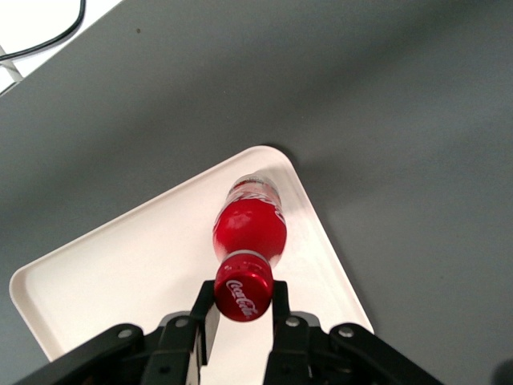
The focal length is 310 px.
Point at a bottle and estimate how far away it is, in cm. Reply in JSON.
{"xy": [249, 227], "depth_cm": 18.1}
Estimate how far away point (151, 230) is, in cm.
33.5
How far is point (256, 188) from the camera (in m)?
0.241
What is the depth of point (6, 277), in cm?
35.7
